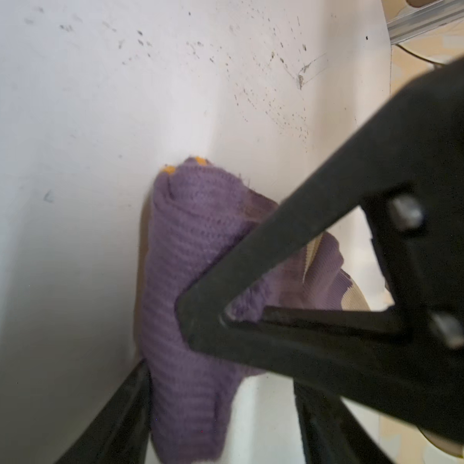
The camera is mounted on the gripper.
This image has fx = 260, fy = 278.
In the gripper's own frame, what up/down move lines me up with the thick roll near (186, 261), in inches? up by 1.6
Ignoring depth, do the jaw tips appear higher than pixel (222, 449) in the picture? yes
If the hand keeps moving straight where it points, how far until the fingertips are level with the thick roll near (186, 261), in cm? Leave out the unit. 0.6
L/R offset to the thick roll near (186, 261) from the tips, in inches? left by 0.4
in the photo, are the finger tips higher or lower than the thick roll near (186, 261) lower
